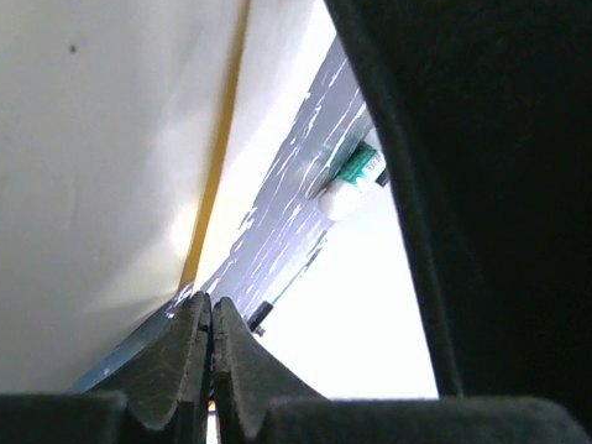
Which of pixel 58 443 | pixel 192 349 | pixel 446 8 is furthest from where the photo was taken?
pixel 192 349

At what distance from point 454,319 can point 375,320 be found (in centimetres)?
75.4

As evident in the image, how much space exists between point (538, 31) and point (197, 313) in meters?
0.09

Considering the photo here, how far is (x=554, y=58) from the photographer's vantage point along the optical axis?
0.164 feet

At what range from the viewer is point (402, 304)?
0.78m

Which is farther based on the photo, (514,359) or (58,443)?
(514,359)

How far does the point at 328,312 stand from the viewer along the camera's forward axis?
2.706ft

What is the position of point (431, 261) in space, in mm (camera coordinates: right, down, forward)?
(16, 5, 67)

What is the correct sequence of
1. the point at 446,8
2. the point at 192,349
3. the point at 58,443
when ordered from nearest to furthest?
1. the point at 58,443
2. the point at 446,8
3. the point at 192,349

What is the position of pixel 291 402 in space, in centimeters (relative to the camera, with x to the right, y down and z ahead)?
(0.0, 1.2, 3.4)

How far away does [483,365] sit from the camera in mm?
70

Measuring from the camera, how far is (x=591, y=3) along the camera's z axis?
1.82 inches

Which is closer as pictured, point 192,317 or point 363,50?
point 363,50

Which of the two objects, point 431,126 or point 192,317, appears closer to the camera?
point 431,126

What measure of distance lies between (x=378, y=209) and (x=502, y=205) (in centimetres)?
68.6

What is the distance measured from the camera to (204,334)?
0.11m

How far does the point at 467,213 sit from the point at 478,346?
0.02 m

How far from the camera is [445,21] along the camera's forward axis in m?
0.05

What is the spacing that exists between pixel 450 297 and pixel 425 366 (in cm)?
78.3

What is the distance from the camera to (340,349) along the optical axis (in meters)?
0.84

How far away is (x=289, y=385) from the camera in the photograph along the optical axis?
0.08 m

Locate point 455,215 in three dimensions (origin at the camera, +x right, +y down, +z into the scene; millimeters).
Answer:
(18, -1, 65)
